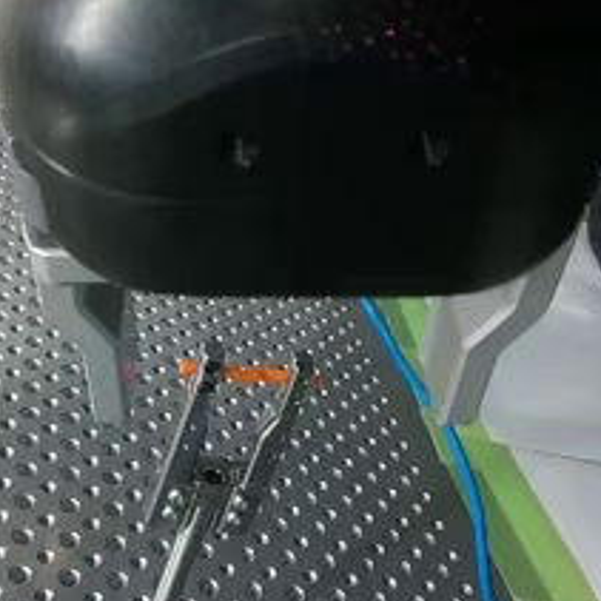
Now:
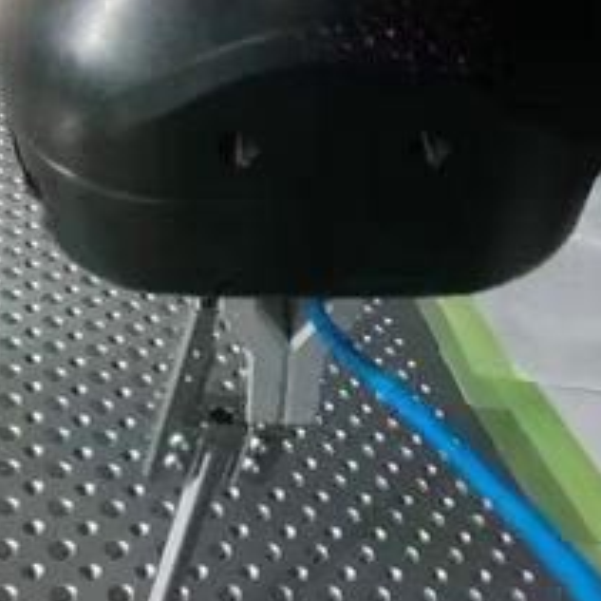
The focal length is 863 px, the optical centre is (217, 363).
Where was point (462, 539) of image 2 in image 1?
[427, 588]
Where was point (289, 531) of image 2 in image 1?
[270, 572]
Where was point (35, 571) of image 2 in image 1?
[46, 596]
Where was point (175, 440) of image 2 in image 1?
[172, 494]
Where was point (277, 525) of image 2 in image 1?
[261, 566]
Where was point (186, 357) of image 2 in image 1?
[185, 427]
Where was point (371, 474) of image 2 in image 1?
[349, 523]
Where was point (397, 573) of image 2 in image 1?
out of view
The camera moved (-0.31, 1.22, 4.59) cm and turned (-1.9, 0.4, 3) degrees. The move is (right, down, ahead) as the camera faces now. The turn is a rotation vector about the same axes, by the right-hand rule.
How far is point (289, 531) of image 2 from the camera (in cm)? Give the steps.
In image 1: (270, 572)
Lens distortion: small
Corrected for the turn = (270, 572) rotated by (1.9, -0.4, -3) degrees = (274, 539)
Disparity in x = 274 - 289 = -15 px
Pixels from centre = 274 - 217 = 57 px
Depth = (focal length * move right - pixels from centre * move ahead) / disparity = (863 * (-0.31) - 57 * 4.59) / (-15) = (-267.53 - 261.63) / (-15) = -529.16 / (-15) = 35.3 cm
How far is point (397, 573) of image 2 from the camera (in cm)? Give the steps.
In image 1: out of view, so can't triangulate
Depth ≈ 34.4 cm
